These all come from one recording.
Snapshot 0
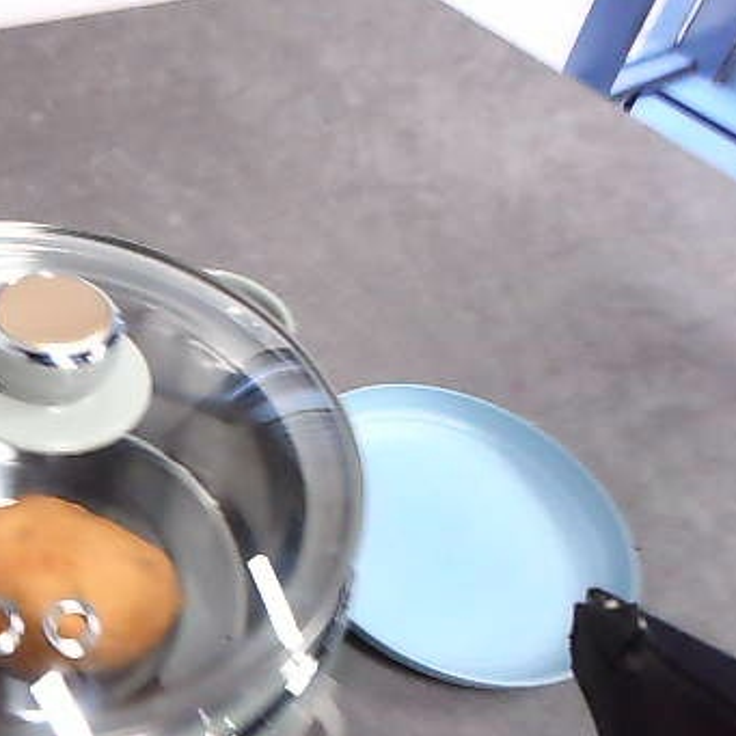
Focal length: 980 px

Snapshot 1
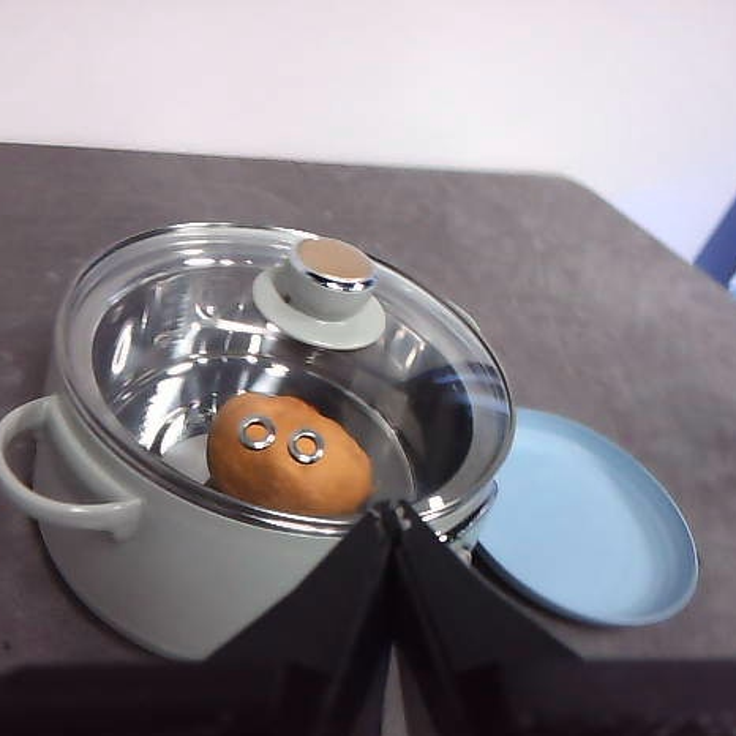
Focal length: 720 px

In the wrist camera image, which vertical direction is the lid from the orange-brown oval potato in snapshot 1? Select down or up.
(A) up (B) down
A
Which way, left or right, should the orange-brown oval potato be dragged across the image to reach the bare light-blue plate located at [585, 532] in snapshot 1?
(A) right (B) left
A
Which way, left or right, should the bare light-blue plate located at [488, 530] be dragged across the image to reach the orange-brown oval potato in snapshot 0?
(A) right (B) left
B
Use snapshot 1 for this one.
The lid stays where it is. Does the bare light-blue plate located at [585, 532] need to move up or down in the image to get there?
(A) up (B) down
A
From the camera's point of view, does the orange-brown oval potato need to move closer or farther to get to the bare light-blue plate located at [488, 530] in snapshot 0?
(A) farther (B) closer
A
